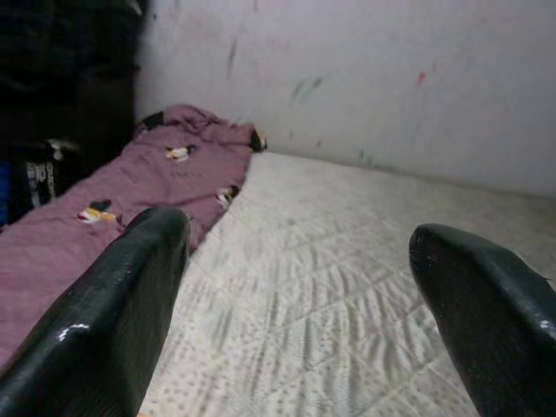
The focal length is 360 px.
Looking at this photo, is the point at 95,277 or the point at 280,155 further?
the point at 280,155

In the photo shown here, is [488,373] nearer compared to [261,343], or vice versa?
[488,373]

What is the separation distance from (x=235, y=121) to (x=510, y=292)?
1.440 metres

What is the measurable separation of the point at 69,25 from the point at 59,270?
716 mm

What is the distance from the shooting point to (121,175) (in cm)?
99.6

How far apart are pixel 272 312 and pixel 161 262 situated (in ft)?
1.936

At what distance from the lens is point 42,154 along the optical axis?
1.189 metres

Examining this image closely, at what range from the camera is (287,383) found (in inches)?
20.29

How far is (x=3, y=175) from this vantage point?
121.7cm

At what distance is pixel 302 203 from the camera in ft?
3.487

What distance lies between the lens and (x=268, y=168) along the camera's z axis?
4.196 feet

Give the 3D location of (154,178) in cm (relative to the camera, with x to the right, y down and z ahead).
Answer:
(-36.2, -7.9, 101.1)

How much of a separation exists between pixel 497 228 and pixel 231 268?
880mm

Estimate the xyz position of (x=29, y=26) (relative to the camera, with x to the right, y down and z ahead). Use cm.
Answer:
(-68.2, -48.7, 95.9)

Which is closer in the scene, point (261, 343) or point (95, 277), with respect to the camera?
point (95, 277)

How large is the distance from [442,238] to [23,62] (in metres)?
1.270

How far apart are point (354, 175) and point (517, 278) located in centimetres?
131.2

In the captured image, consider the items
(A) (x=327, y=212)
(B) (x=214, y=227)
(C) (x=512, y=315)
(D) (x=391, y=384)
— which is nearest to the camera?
(C) (x=512, y=315)

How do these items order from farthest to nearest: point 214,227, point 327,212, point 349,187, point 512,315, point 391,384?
point 349,187 → point 327,212 → point 214,227 → point 391,384 → point 512,315

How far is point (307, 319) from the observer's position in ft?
2.091

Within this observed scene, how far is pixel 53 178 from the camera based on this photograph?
1236 millimetres

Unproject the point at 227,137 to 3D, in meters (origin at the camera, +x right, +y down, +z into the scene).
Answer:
(-0.202, -0.259, 1.337)

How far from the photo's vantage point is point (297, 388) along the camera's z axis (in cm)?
51.1
